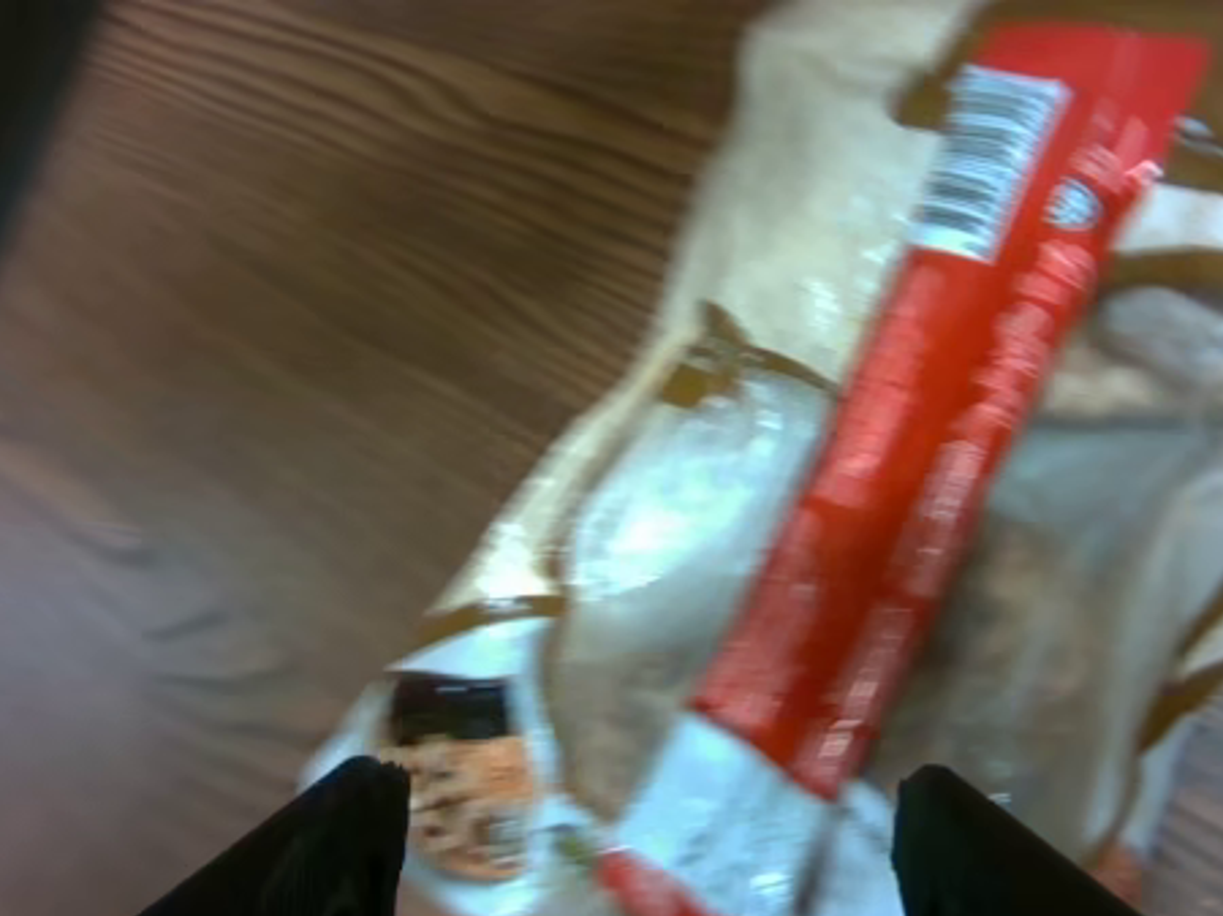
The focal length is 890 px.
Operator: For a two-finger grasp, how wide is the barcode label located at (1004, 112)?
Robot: 14mm
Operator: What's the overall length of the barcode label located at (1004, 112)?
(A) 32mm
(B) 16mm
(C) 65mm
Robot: (A)
